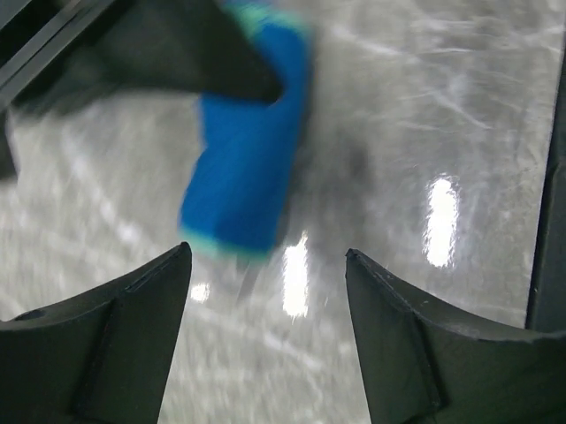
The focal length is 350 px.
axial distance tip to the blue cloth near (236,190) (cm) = 5
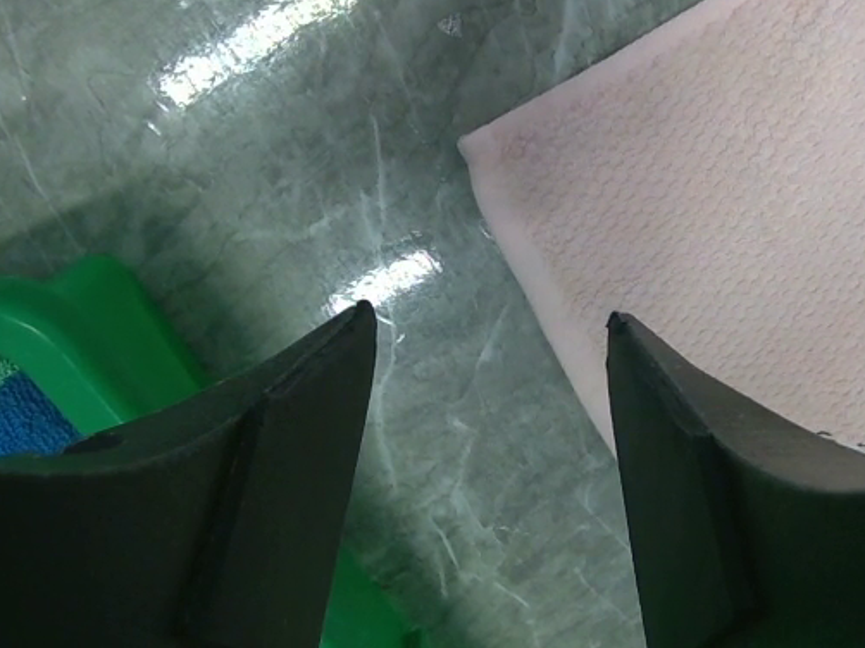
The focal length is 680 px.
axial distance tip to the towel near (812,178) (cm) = 7
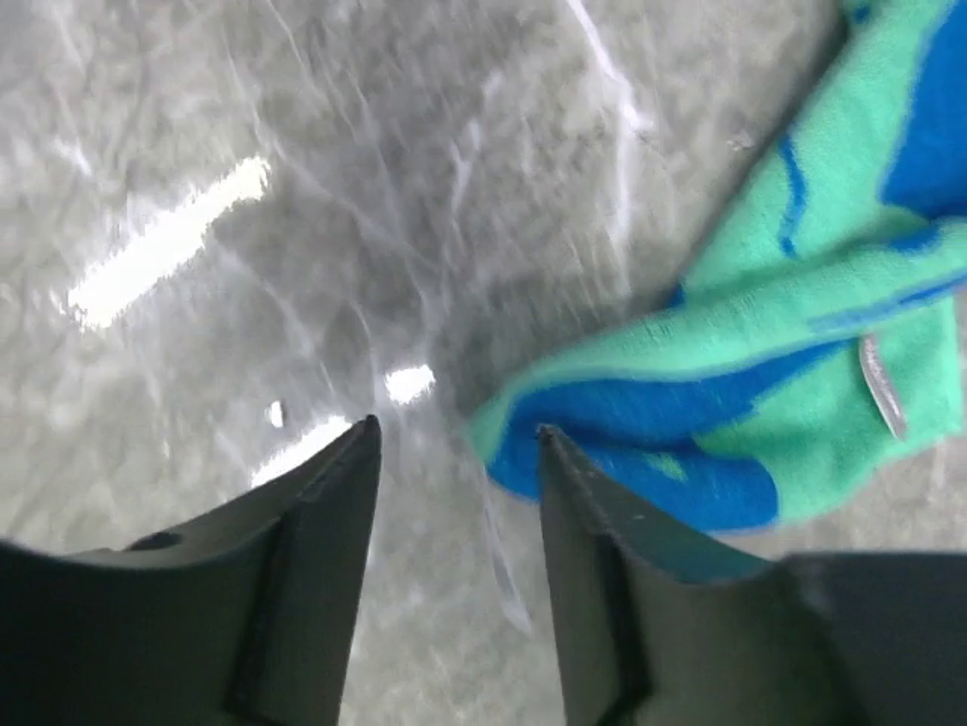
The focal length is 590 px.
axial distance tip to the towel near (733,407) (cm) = 5
